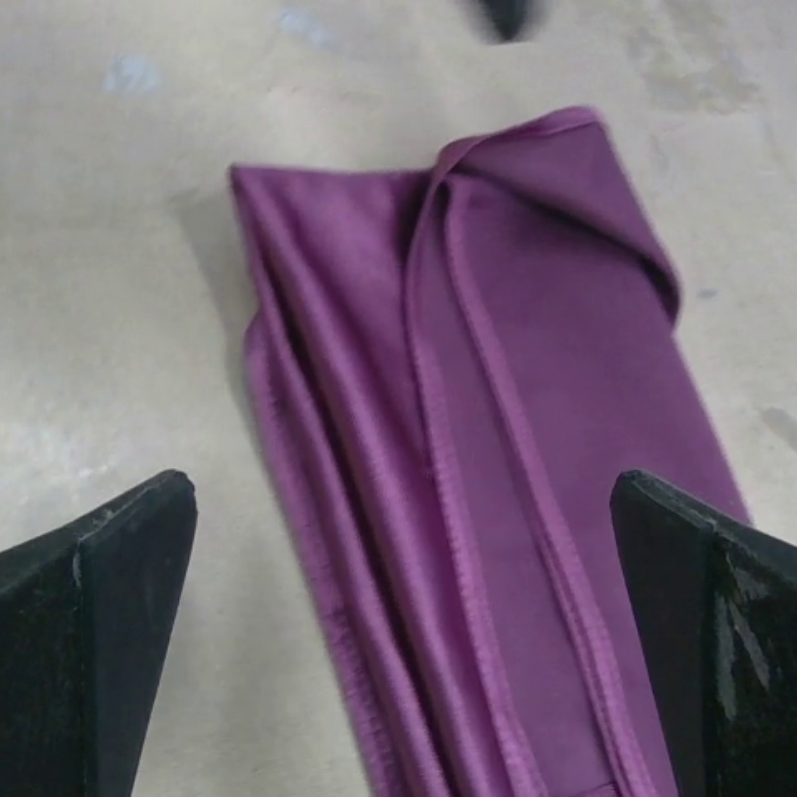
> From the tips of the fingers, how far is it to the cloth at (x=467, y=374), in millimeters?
About 94 mm from the cloth at (x=467, y=374).
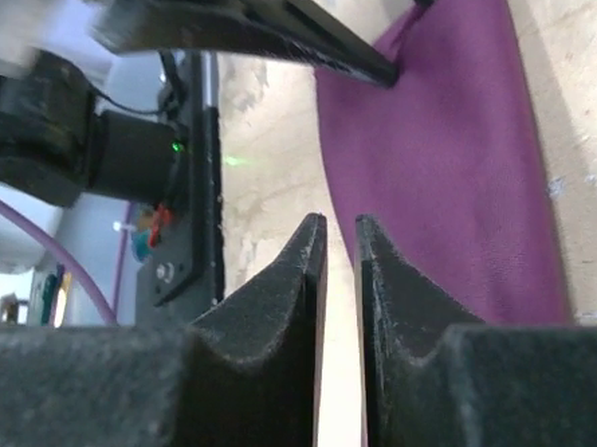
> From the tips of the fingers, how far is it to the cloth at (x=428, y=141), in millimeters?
About 85 mm from the cloth at (x=428, y=141).
